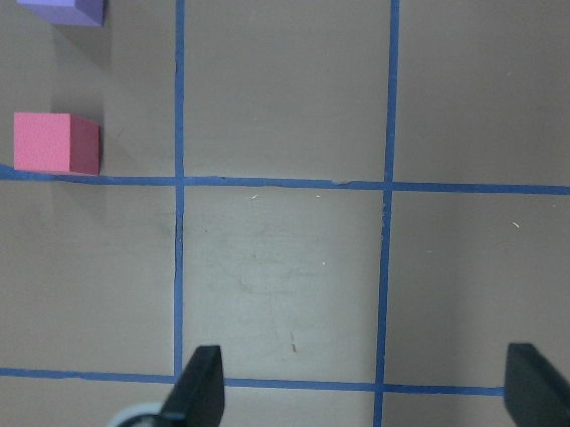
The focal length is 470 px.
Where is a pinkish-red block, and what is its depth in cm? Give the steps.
Pixel: (52, 143)
Edge pixels: (55, 173), (57, 114)
Span in pixels = sqrt((57 - 55)**2 + (173 - 114)**2) = 59 px
True span ~ 6.0 cm
Depth = focal length * true span / span in pixels = 470 * 6.0 / 59 = 47.8 cm
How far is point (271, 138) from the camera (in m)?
0.533
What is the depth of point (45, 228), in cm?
54.8
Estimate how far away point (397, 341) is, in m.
0.551
